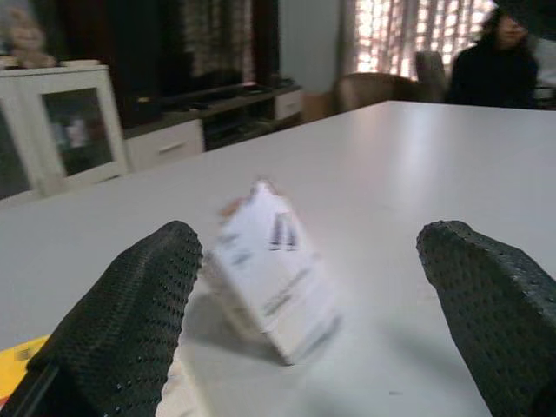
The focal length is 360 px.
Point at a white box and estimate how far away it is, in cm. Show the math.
Position in the image: (263, 274)
Opposite edges: (231, 214), (308, 348)
Span in pixels = √((308 - 231)² + (348 - 214)²) = 155 px
Actual span ≈ 10.6 cm
Depth = focal length · actual span / span in pixels = 360 · 10.6 / 155 = 24.6 cm
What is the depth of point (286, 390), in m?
0.211
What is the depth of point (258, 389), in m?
0.213
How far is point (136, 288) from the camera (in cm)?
6.7
